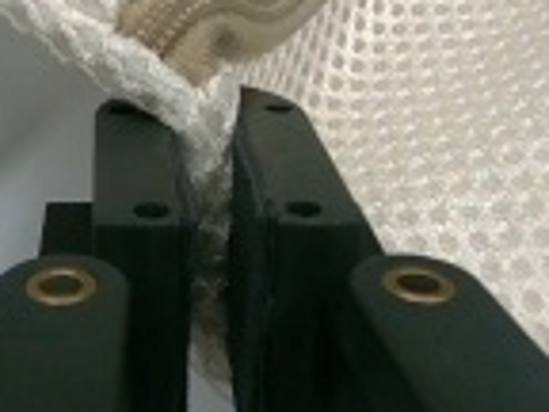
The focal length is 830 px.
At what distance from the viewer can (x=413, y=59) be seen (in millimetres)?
149

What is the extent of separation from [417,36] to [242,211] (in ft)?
0.249

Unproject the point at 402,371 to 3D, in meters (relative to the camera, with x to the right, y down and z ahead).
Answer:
(0.009, 0.013, 0.065)

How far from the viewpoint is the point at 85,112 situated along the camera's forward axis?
145mm

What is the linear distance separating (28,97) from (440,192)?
72mm

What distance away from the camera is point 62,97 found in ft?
0.477

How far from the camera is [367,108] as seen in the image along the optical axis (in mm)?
139

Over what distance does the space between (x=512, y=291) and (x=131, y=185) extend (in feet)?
0.203

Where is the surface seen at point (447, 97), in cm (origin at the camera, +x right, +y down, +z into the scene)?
(2.8, -1.8, 14.3)

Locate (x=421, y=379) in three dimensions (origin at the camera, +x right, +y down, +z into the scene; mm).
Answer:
(11, 13, 64)

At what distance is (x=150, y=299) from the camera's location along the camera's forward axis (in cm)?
7.8

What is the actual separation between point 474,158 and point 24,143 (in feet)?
0.242

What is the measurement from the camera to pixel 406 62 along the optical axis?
0.148 meters

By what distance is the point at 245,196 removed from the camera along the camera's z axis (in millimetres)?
88

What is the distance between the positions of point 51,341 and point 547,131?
0.098 metres

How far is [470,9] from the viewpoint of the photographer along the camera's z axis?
0.159m

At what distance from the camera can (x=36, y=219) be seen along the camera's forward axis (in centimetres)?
13.3

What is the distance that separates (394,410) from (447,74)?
0.092 m
